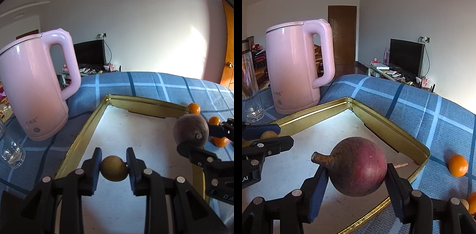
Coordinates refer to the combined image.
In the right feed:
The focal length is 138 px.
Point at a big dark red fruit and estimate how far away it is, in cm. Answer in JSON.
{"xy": [358, 169], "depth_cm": 8.8}
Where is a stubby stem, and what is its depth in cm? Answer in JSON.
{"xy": [321, 159], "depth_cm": 9.2}
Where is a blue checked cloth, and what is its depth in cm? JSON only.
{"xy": [454, 133], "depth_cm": 23.3}
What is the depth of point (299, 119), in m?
0.235
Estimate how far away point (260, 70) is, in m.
2.495
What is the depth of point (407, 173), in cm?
18.6
